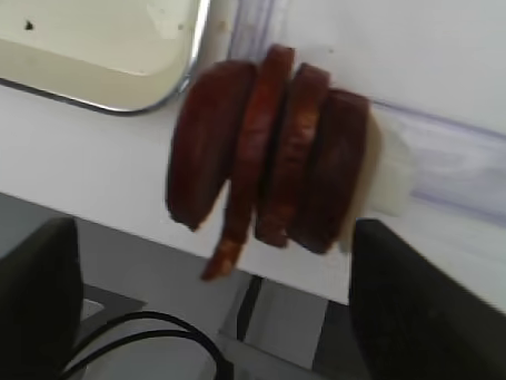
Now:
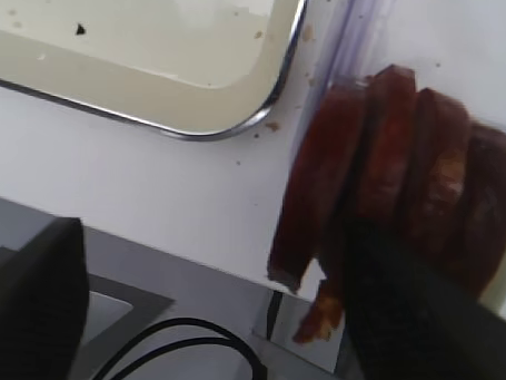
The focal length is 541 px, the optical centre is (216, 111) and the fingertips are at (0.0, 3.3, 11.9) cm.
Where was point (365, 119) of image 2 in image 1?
[247, 85]
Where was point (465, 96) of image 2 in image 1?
[354, 78]
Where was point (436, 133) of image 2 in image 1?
[299, 93]
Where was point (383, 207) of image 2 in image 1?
[252, 151]
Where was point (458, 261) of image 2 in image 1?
[319, 197]
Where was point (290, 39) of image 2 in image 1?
[201, 27]
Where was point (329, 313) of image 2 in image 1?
[229, 254]
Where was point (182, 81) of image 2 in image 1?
[118, 70]
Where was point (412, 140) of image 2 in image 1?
[280, 99]
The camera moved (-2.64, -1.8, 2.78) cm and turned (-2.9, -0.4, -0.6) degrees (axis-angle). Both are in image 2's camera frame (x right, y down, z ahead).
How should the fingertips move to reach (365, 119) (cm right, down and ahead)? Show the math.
In image 1: (247, 85)
Lens distortion: small
With the camera's turn undone = (247, 85) rotated by (2.9, 0.4, 0.6) degrees = (251, 58)
Disparity in x = 251 - 365 = -114 px
Pixels from centre = 251 - 216 = 35 px
Depth = (focal length · move right - pixels from centre · move ahead) / disparity = (541 · (-2.64) - 35 · 2.78) / (-114) = (-1428.24 - 97.3) / (-114) = -1525.54 / (-114) = 13.4 cm
Right of the camera = (x - centre x) · depth / focal length = (365 - 216) · 13.4 / 541 = 3.7 cm
Down from the camera = (y - centre y) · depth / focal length = (119 - 111) · 13.4 / 541 = 0.2 cm
From the fingertips = (right, down, depth) - fingertips = (3.7, 0.2, 13.4) - (0.0, 3.3, 11.9) = (3.7, -3.1, 1.5) cm
Between the fingers? no
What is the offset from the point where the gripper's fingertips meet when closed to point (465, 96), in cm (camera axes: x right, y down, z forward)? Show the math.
In image 1: (354, 78)
Lens distortion: small
With the camera's turn undone = (354, 78) rotated by (2.9, 0.4, 0.6) degrees = (359, 52)
Disparity in x = 359 - 465 = -106 px
Pixels from centre = 359 - 216 = 143 px
Depth = (focal length · move right - pixels from centre · move ahead) / disparity = (541 · (-2.64) - 143 · 2.78) / (-106) = (-1428.24 - 397.54) / (-106) = -1825.78 / (-106) = 17.2 cm
Right of the camera = (x - centre x) · depth / focal length = (465 - 216) · 17.2 / 541 = 7.9 cm
Down from the camera = (y - centre y) · depth / focal length = (96 - 111) · 17.2 / 541 = -0.5 cm
From the fingertips = (right, down, depth) - fingertips = (7.9, -0.5, 17.2) - (0.0, 3.3, 11.9) = (7.9, -3.8, 5.3) cm
Between the fingers? no
